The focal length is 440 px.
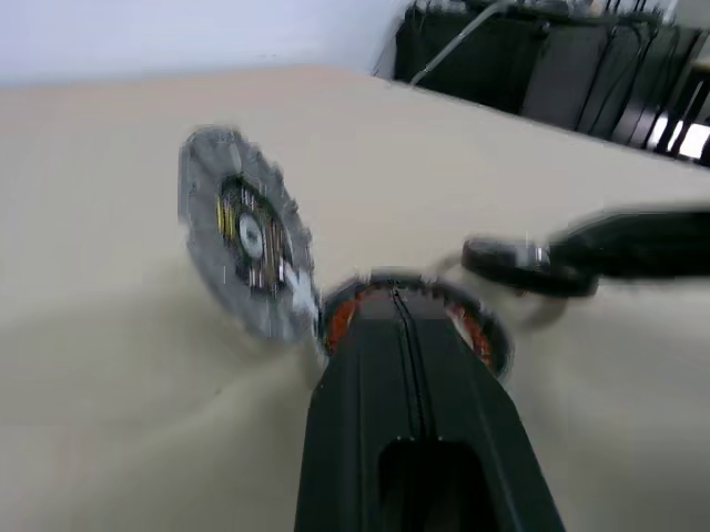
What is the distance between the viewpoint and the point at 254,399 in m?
0.189

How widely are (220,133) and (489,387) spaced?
0.147 meters

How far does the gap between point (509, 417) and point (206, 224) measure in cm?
11.7

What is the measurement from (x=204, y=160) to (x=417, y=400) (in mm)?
128

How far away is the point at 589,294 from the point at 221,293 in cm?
19.6

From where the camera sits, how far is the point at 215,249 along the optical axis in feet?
0.486

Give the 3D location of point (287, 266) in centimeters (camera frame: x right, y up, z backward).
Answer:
(-2.9, 0.1, -19.7)

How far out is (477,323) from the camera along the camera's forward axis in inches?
8.34

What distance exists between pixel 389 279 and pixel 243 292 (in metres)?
0.094

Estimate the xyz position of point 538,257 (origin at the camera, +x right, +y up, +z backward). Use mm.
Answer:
(106, 6, -250)

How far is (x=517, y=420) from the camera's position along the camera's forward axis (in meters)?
0.063

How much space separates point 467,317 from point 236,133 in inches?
5.36

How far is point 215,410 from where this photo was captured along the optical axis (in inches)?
7.19

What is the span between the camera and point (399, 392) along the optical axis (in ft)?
0.208

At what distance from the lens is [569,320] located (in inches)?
10.00

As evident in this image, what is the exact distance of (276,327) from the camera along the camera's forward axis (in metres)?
0.168

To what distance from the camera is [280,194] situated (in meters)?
0.209

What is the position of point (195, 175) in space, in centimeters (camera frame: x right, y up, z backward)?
(-5.3, 3.2, -14.9)
